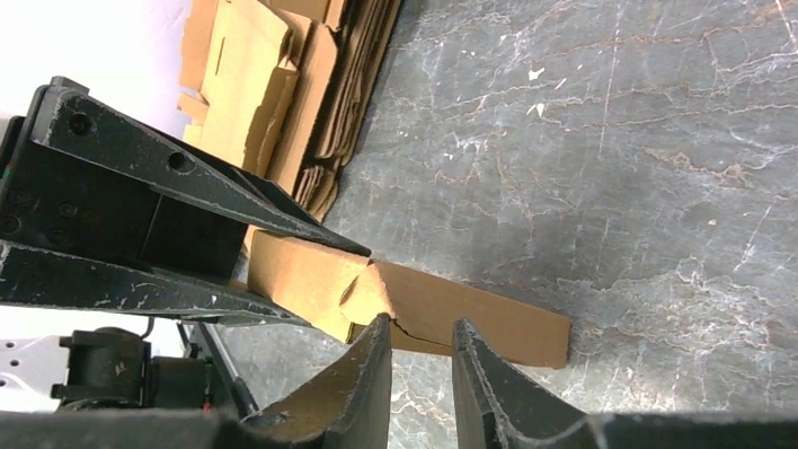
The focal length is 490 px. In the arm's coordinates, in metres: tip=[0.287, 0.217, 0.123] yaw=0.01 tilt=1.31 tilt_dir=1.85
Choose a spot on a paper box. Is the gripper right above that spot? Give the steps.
Paper box: at (331, 284)
Going straight down, the gripper lands at: (600, 361)
Error right in the picture ~ -0.030 m
Error up in the picture ~ 0.016 m
Picture right, in the arm's axes = (cos(yaw), sin(yaw)) = (cos(0.01), sin(0.01)) = (1.000, 0.010)
Picture up, in the arm's axes = (-sin(yaw), cos(yaw)) = (-0.010, 1.000)
Move = error right * picture right + error up * picture up = -0.030 * (1.000, 0.010) + 0.016 * (-0.010, 1.000) = (-0.030, 0.016) m
New position = tip + move = (0.287, 0.217) + (-0.030, 0.016) = (0.257, 0.233) m
Distance to move = sqrt((-0.030)**2 + 0.016**2) = 0.034 m
Lined up (within 0.02 m)? 0.034 >= 0.02, so no
